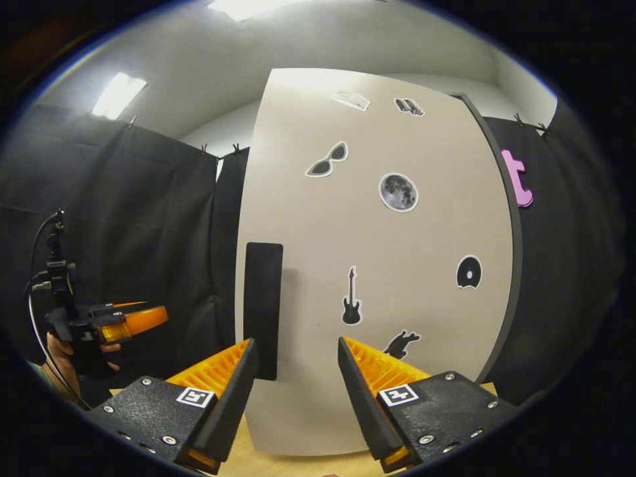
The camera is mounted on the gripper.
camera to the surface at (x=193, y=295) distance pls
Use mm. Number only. 675
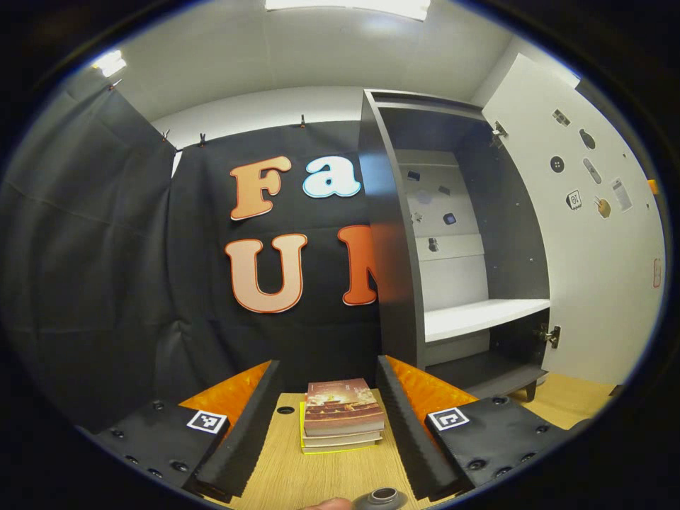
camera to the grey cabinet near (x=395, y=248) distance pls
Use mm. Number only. 437
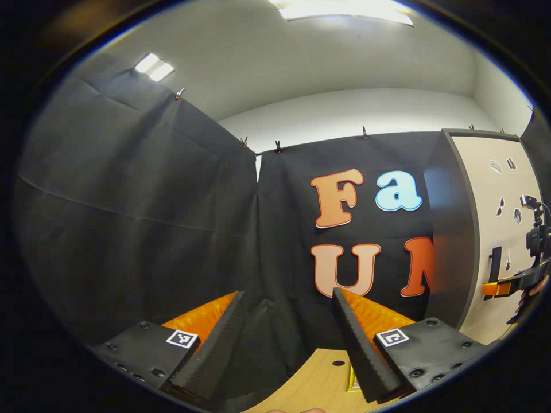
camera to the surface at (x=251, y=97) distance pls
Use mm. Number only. 2017
